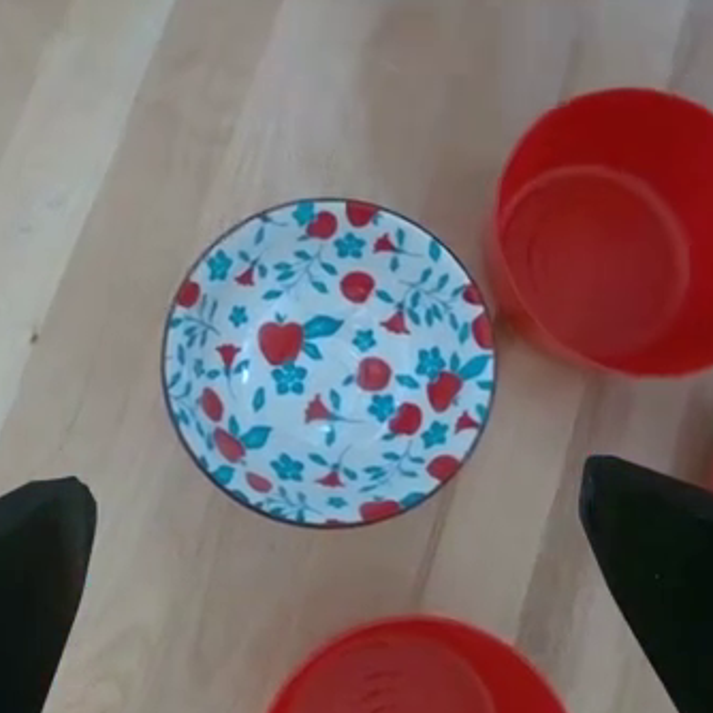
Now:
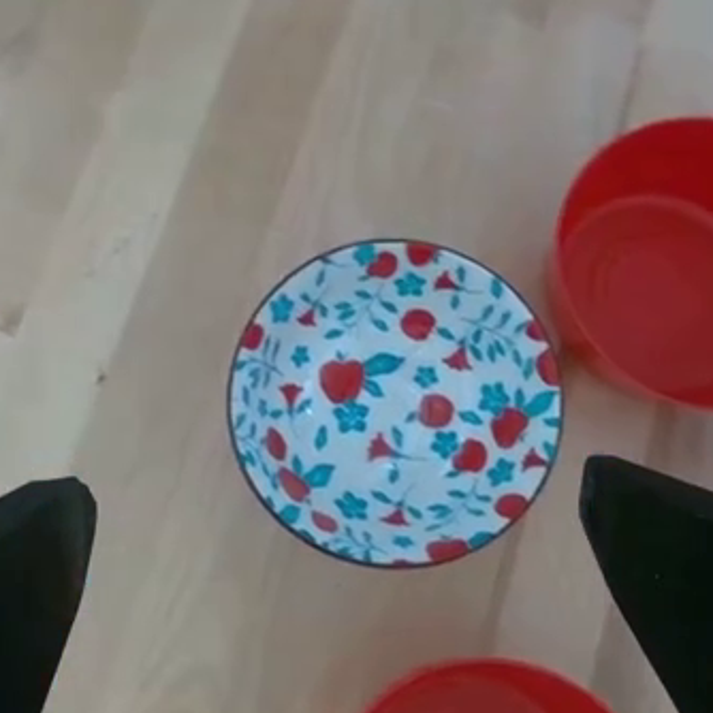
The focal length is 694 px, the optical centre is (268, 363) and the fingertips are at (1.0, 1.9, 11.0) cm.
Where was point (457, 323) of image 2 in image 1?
[396, 286]
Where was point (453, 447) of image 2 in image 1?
[389, 410]
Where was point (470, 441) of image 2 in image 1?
[406, 404]
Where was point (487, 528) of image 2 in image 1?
[419, 489]
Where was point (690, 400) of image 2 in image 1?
[619, 366]
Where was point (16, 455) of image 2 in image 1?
out of view
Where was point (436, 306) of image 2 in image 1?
[375, 268]
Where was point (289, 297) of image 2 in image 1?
[227, 255]
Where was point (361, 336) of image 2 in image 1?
[300, 297]
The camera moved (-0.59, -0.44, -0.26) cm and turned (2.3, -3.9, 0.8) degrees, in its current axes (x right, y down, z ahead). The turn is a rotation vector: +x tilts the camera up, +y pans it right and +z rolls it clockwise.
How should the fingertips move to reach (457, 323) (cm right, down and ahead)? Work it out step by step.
In image 1: (396, 286)
Lens distortion: small
Corrected for the turn = (396, 286) rotated by (-2.3, 3.9, -0.8) degrees = (444, 311)
Shift in x = 444 - 457 = -13 px
Pixels from centre = 444 - 268 = 176 px
Depth = (focal length × move right - pixels from centre × move ahead) / shift = (694 × (-0.59) - 176 × (-0.26)) / (-13) = (-409.46 - (-45.76)) / (-13) = -363.7 / (-13) = 28.0 cm
Right of the camera = (x - centre x) × depth / focal length = (457 - 268) × 28.0 / 694 = 7.6 cm
Down from the camera = (y - centre y) × depth / focal length = (323 - 363) × 28.0 / 694 = -1.6 cm
Offset = (right, down, depth) - fingertips = (7.6, -1.6, 28.0) - (1.0, 1.9, 11.0) = (6.6, -3.5, 17.0) cm
Between the fingers? no
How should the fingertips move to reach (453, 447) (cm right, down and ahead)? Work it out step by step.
In image 1: (389, 410)
Lens distortion: small
Corrected for the turn = (389, 410) rotated by (-2.3, 3.9, -0.8) degrees = (440, 437)
Shift in x = 440 - 453 = -13 px
Pixels from centre = 440 - 268 = 172 px
Depth = (focal length × move right - pixels from centre × move ahead) / shift = (694 × (-0.59) - 172 × (-0.26)) / (-13) = (-409.46 - (-44.72)) / (-13) = -364.74 / (-13) = 28.1 cm
Right of the camera = (x - centre x) × depth / focal length = (453 - 268) × 28.1 / 694 = 7.5 cm
Down from the camera = (y - centre y) × depth / focal length = (447 - 363) × 28.1 / 694 = 3.4 cm
Offset = (right, down, depth) - fingertips = (7.5, 3.4, 28.1) - (1.0, 1.9, 11.0) = (6.5, 1.5, 17.1) cm
Between the fingers? no
